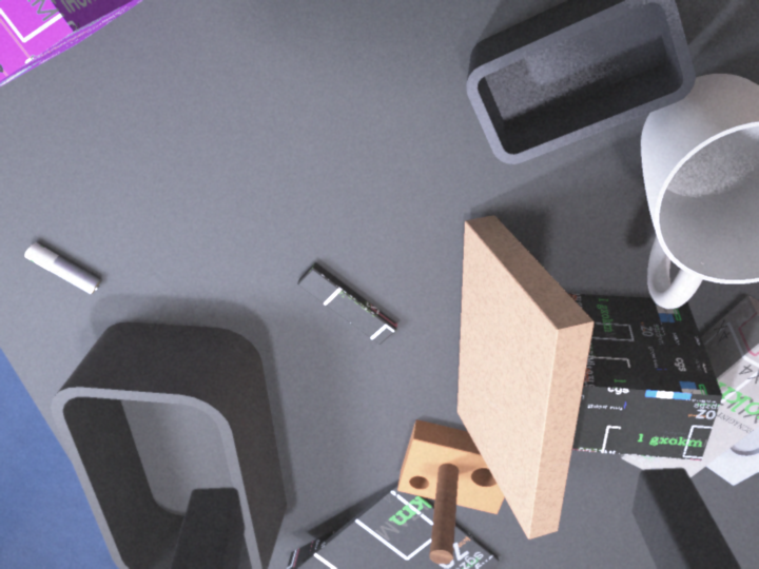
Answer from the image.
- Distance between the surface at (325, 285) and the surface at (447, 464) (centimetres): 15
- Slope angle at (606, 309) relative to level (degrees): 90
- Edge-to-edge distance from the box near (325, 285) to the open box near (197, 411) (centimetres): 6
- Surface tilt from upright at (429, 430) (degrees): 0
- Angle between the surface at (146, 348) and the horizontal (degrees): 90
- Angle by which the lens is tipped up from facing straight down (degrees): 35
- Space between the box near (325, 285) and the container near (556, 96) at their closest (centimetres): 13
